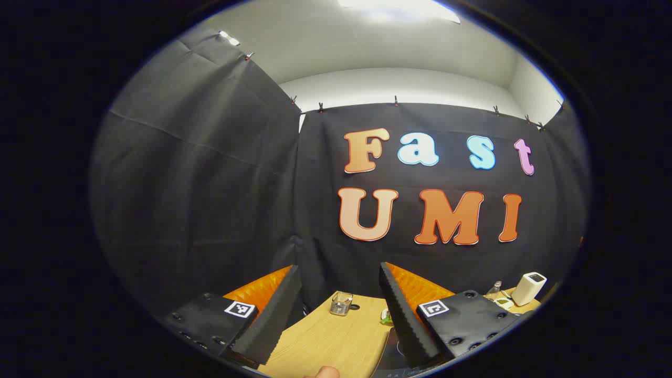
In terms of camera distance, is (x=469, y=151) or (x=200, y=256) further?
(x=469, y=151)

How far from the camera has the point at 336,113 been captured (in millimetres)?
1075

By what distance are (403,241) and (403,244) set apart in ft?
0.061

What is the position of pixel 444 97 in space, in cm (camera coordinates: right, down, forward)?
(98.7, -96.2, 106.0)

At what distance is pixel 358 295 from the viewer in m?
0.721

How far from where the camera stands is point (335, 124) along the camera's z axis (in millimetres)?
1053

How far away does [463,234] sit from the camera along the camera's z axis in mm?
627

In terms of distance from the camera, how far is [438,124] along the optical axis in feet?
2.631

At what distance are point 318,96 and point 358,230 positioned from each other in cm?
149.4

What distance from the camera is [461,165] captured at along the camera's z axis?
2.297 ft

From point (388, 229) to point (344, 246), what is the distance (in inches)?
10.46

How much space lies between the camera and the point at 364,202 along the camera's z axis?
0.876 m

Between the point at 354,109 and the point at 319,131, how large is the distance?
11.93 inches

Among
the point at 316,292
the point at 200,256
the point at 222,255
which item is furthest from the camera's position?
the point at 316,292

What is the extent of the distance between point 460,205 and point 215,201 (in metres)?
1.081

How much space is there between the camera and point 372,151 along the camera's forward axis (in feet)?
3.015

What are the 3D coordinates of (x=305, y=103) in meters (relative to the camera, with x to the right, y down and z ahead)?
(-0.307, -0.999, 1.463)

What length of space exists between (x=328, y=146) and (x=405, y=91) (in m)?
1.024

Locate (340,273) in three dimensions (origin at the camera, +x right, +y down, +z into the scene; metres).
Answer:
(0.027, 0.539, 0.855)

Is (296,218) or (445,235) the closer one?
(445,235)

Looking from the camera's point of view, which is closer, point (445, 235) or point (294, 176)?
point (445, 235)

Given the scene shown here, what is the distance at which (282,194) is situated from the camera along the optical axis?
942mm

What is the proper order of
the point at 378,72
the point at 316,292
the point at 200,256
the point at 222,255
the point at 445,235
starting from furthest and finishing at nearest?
the point at 378,72
the point at 316,292
the point at 445,235
the point at 222,255
the point at 200,256
